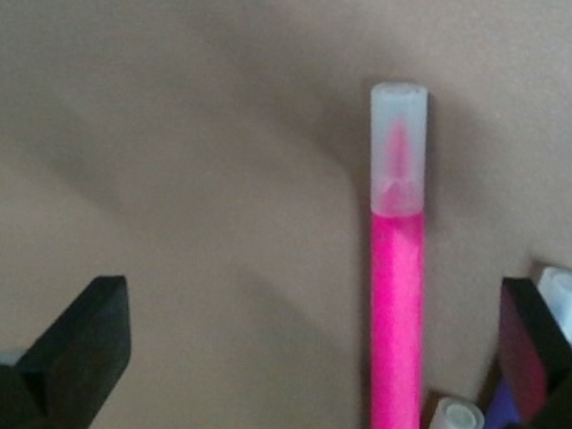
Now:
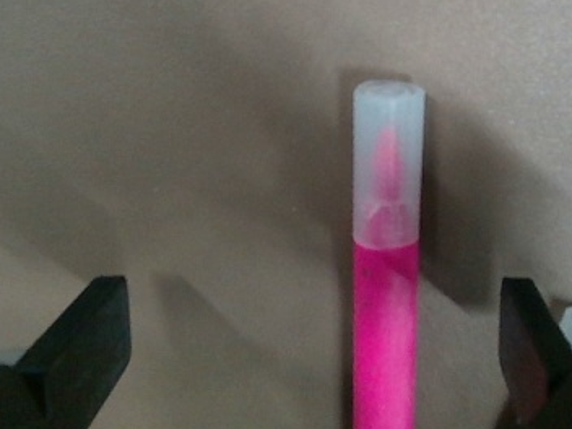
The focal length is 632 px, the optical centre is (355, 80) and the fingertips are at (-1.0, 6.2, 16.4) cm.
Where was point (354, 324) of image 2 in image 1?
[370, 281]
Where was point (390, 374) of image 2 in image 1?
[401, 326]
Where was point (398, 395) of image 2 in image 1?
[408, 344]
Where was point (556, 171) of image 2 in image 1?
[534, 155]
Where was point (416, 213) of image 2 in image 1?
[422, 188]
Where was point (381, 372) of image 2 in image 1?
[392, 326]
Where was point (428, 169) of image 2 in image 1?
[429, 150]
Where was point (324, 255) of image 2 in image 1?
[330, 208]
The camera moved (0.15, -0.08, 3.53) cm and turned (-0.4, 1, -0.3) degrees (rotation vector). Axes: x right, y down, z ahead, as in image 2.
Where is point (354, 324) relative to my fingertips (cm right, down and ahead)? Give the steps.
Same point in image 1: (370, 281)
Lens distortion: small
Corrected for the turn = (370, 281) rotated by (0.4, -1, 0.3) degrees = (358, 276)
Shift in y = 276 - 324 = -48 px
Pixels from centre = 276 - 80 = 196 px
Depth = (focal length · move down - pixels from centre · move ahead) / shift = (632 · (-0.08) - 196 · 3.53) / (-48) = (-50.56 - 691.88) / (-48) = -742.44 / (-48) = 15.5 cm
Right of the camera = (x - centre x) · depth / focal length = (354 - 355) · 15.5 / 632 = 0.0 cm
Down from the camera = (y - centre y) · depth / focal length = (324 - 80) · 15.5 / 632 = 6.0 cm
Offset = (right, down, depth) - fingertips = (0.0, 6.0, 15.5) - (-1.0, 6.2, 16.4) = (1.0, -0.2, -0.9) cm
Is that point where the fingertips would close? yes
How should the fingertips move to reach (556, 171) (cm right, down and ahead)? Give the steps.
Same point in image 1: (534, 155)
Lens distortion: small
Corrected for the turn = (534, 155) rotated by (0.4, -1, 0.3) degrees = (522, 151)
Shift in x = 522 - 556 = -34 px
Pixels from centre = 522 - 355 = 167 px
Depth = (focal length · move right - pixels from centre · move ahead) / shift = (632 · 0.15 - 167 · 3.53) / (-34) = (94.8 - 589.51) / (-34) = -494.71 / (-34) = 14.6 cm
Right of the camera = (x - centre x) · depth / focal length = (556 - 355) · 14.6 / 632 = 4.6 cm
Down from the camera = (y - centre y) · depth / focal length = (171 - 80) · 14.6 / 632 = 2.1 cm
Offset = (right, down, depth) - fingertips = (4.6, 2.1, 14.6) - (-1.0, 6.2, 16.4) = (5.6, -4.1, -1.8) cm
Is that point where the fingertips would close? no
